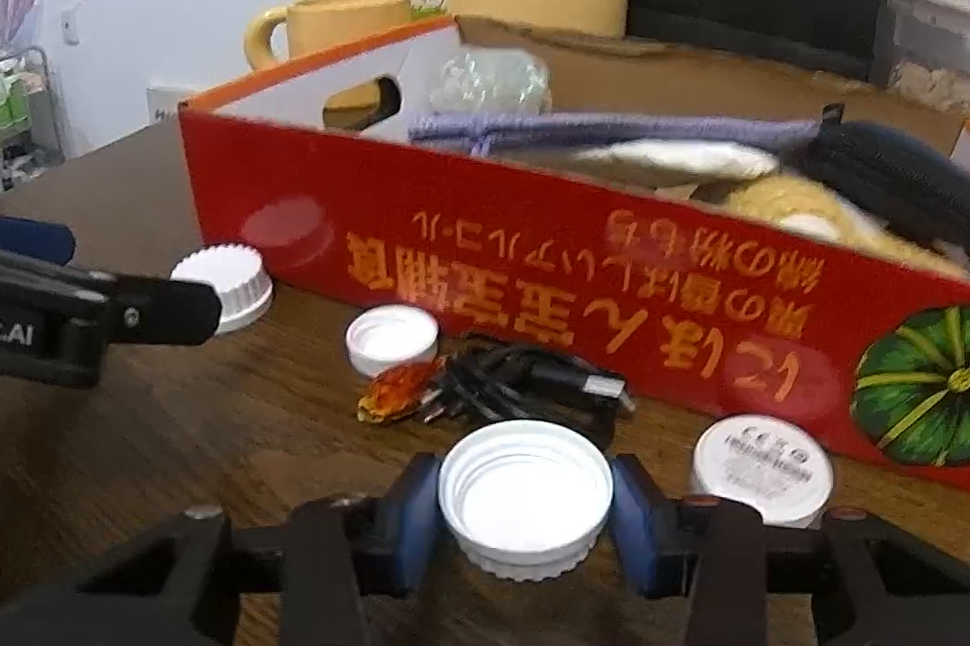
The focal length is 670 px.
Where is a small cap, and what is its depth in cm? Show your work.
Position in the image: (397, 334)
Edges: (348, 350), (437, 323)
Apparent size = √((437 − 348)² + (350 − 323)²) = 93 px
Physical size ≈ 3.1 cm
Distance = focal length × physical size / apparent size = 670 × 3.1 / 93 = 22.3 cm
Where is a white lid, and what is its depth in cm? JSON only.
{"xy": [757, 459], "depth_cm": 17.6}
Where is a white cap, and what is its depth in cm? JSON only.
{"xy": [232, 268], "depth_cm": 23.6}
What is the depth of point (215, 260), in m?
0.240
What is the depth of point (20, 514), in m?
0.151
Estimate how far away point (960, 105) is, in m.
0.410
